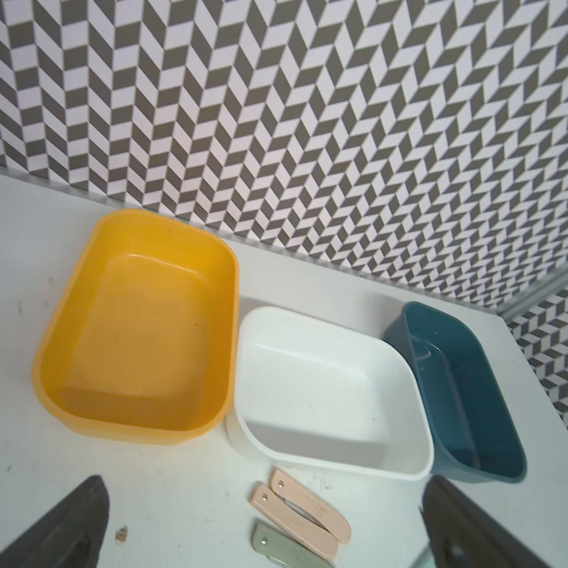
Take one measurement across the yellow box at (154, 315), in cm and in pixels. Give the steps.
True size ≈ 24.7 cm
Endpoints: (113, 438), (185, 224)
Size in pixels = √((185 - 113)² + (438 - 224)²) = 226 px
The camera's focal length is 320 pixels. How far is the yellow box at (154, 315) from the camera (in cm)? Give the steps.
Distance from the camera = focal length × true size / size in pixels = 320 × 24.7 / 226 = 35.0 cm
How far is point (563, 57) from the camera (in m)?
0.391
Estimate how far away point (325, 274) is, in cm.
59.3
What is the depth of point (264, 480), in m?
0.342
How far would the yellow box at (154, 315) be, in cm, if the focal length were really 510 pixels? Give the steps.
Distance from the camera = focal length × true size / size in pixels = 510 × 24.7 / 226 = 55.7 cm
